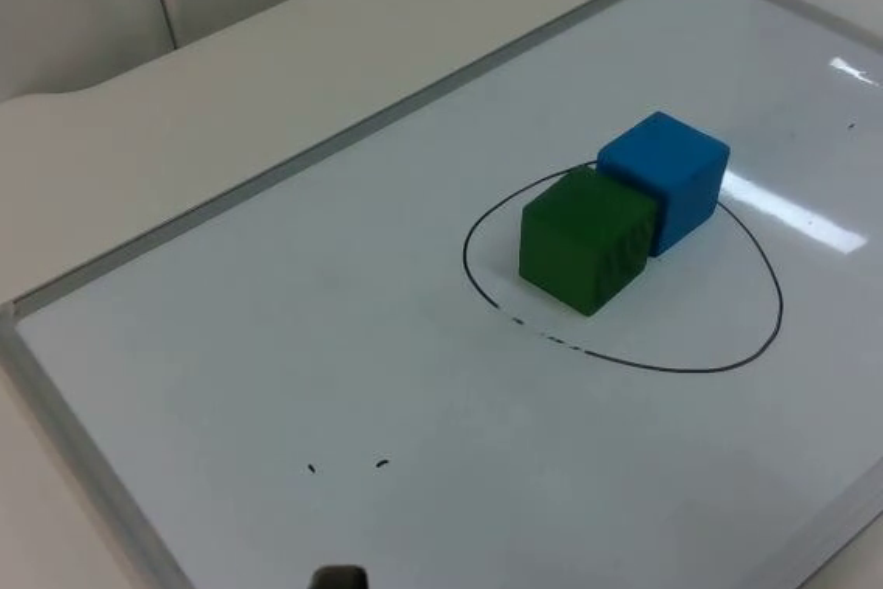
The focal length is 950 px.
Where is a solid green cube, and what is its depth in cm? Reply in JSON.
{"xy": [588, 227], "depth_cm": 47.7}
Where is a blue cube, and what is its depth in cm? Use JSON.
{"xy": [670, 160], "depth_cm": 50.4}
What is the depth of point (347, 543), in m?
0.432
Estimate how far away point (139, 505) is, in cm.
45.6
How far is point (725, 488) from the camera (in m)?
0.435
